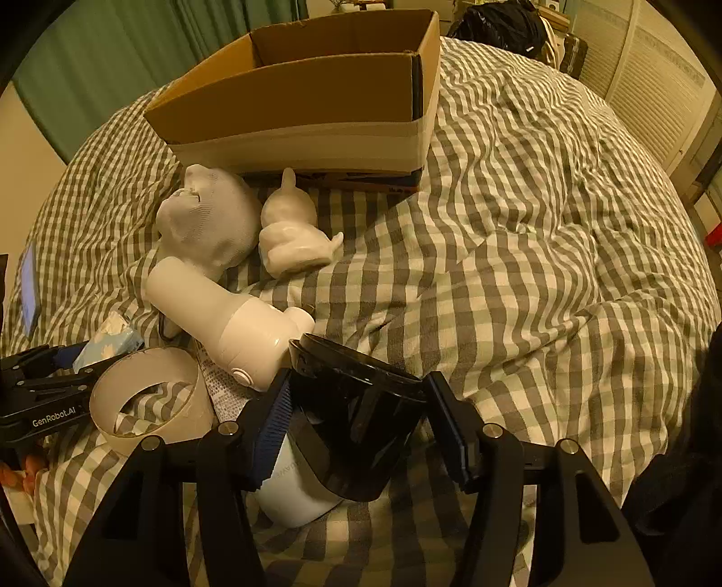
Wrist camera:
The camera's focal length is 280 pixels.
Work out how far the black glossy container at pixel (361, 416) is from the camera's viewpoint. approximately 3.7 inches
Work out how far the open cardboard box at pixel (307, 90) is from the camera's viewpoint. approximately 4.7 inches
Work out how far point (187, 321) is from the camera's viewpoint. approximately 5.1 inches
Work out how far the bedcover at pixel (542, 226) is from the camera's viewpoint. approximately 8.0 inches
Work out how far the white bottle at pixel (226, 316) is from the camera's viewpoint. approximately 4.9 inches
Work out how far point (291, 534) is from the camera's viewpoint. approximately 3.6 inches
